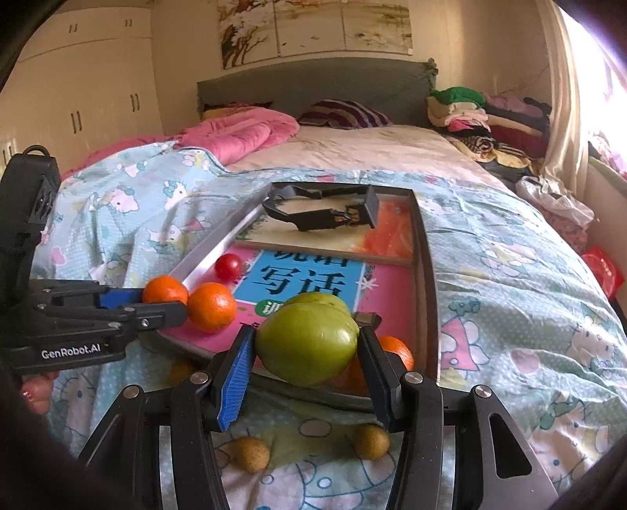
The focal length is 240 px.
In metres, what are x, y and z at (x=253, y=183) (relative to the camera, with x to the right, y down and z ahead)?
(-0.116, -0.177, 0.471)

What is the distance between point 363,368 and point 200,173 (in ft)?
1.934

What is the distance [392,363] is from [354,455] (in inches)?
3.15

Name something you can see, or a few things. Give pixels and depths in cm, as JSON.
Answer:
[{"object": "tray orange", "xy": [212, 308], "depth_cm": 16.3}, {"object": "large green fruit", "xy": [307, 341], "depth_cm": 9.8}]

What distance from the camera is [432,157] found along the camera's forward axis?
0.635 m

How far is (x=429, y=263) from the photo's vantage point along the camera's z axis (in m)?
0.187

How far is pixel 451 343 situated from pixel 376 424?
0.288 feet

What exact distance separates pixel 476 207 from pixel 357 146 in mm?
549

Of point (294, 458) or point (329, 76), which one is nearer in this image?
point (294, 458)

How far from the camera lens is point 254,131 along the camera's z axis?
814 mm

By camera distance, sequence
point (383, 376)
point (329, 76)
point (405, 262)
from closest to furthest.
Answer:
1. point (383, 376)
2. point (405, 262)
3. point (329, 76)

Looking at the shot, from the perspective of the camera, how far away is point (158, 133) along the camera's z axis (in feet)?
6.967

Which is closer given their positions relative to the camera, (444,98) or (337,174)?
(337,174)

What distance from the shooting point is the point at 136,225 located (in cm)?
35.4

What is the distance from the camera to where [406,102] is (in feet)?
4.778

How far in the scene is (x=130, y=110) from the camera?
5.293 feet

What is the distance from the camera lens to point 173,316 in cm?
14.6

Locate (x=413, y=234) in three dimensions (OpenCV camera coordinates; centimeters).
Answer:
(11.6, -3.8, 25.2)
